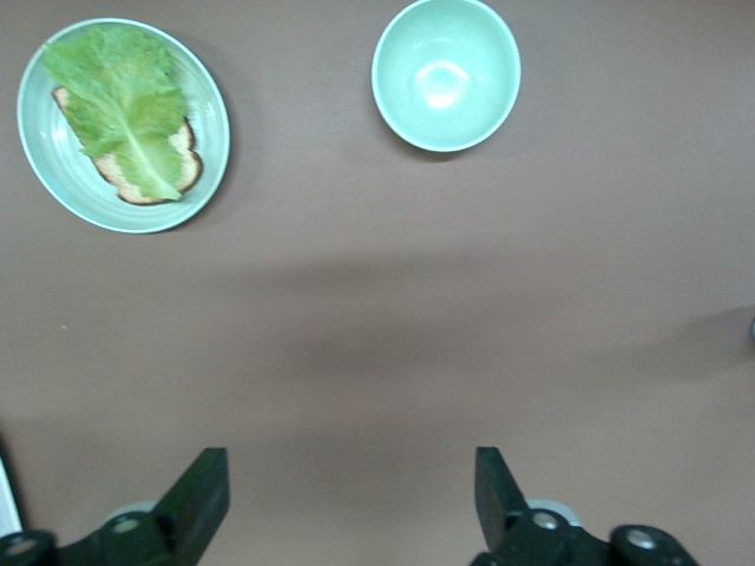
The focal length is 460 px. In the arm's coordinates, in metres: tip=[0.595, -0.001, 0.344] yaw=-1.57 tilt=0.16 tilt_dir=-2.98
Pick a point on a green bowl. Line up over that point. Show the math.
Green bowl: pixel (446, 65)
Where the gripper would land: (363, 268)
Error right in the image ≈ 0.088 m
Error up in the image ≈ 0.204 m
Image right, in the arm's axes = (cos(yaw), sin(yaw)) = (cos(-1.57), sin(-1.57)) = (0.001, -1.000)
Image up, in the arm's axes = (-sin(yaw), cos(yaw)) = (1.000, 0.001)
Move = error right × image right + error up × image up = 0.088 × (0.001, -1.000) + 0.204 × (1.000, 0.001) = (0.204, -0.088) m
New position = tip + move = (0.595, -0.001) + (0.204, -0.088) = (0.799, -0.089) m
Distance to move = √(0.204² + (-0.088)²) = 0.222 m
Lined up before the move (within 0.02 m)? 0.222 ≥ 0.02, so no
